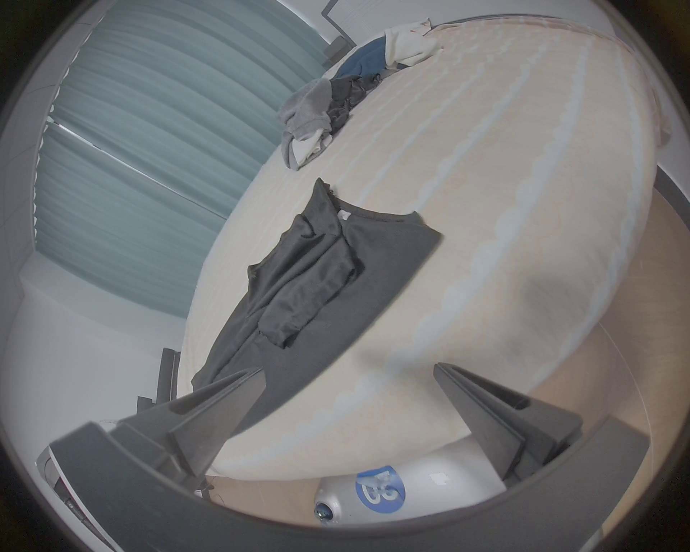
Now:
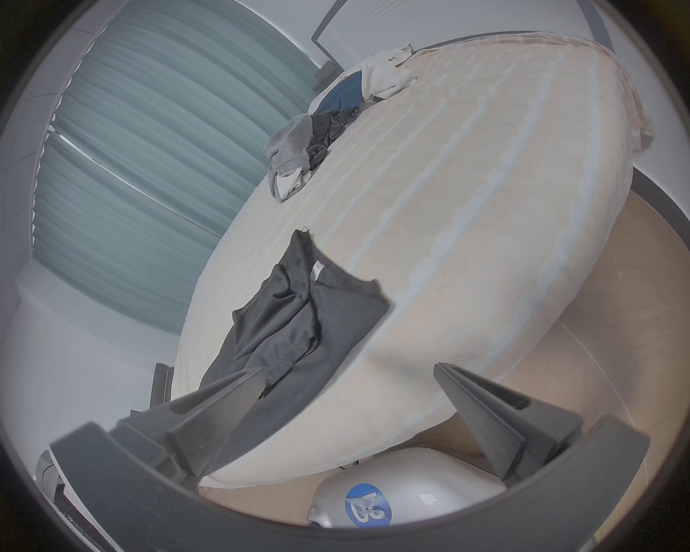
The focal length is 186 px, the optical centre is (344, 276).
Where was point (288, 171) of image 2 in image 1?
[306, 133]
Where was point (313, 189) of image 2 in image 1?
[337, 151]
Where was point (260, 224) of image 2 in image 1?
[273, 196]
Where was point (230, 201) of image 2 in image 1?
[237, 182]
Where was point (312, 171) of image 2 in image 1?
[332, 135]
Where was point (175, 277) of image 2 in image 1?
[181, 261]
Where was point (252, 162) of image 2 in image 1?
[259, 140]
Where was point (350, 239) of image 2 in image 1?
[399, 191]
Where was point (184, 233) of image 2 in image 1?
[190, 216]
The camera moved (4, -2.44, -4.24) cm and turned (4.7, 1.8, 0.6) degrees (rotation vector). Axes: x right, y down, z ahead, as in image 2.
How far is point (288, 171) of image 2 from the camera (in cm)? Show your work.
Match in image 1: (306, 133)
Lens distortion: too large to triangulate
Estimated depth ≈ 39.6 cm
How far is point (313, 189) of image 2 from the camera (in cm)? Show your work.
Match in image 1: (337, 151)
Lens distortion: too large to triangulate
Estimated depth ≈ 37.0 cm
